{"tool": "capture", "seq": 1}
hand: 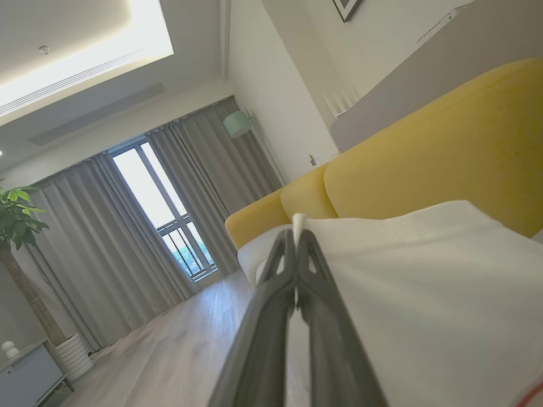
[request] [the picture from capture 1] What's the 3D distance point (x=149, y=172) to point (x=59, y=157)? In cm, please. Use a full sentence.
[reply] Point (x=149, y=172) and point (x=59, y=157) sit about 95 centimeters from each other.
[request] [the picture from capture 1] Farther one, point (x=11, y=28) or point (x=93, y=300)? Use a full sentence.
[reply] Checking point (x=11, y=28) against point (x=93, y=300), the farther from the camera turns out to be point (x=93, y=300).
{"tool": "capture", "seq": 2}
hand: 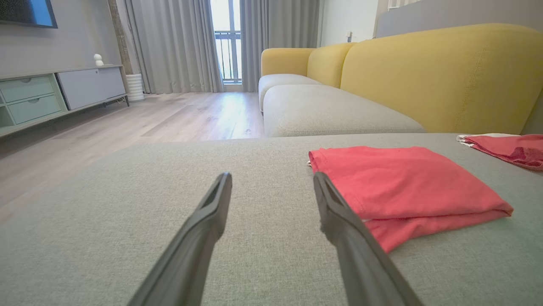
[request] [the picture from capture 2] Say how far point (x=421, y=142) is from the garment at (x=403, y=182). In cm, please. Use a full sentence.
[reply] The actual distance between point (x=421, y=142) and the garment at (x=403, y=182) is close to 27 centimeters.
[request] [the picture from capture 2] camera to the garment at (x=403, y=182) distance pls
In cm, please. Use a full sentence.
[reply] From the lens, the garment at (x=403, y=182) is about 25 centimeters away.
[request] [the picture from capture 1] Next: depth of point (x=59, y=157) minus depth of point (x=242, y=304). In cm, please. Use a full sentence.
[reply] The front-to-back separation from point (x=242, y=304) back to point (x=59, y=157) is 116 centimeters.
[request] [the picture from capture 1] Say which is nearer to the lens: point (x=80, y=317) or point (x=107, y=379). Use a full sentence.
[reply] Between point (x=80, y=317) and point (x=107, y=379), the one more in the foreground is point (x=107, y=379).
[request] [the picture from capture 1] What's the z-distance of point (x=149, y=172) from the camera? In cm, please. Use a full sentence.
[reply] Along the camera's viewing axis, point (x=149, y=172) is 365 centimeters out.
